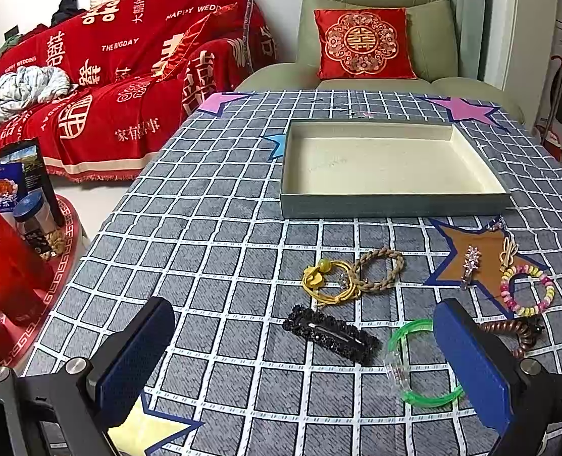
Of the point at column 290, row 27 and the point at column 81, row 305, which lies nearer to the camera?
The point at column 81, row 305.

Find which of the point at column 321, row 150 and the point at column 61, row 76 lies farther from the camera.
The point at column 61, row 76.

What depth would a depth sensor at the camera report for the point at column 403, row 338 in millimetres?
236 millimetres.

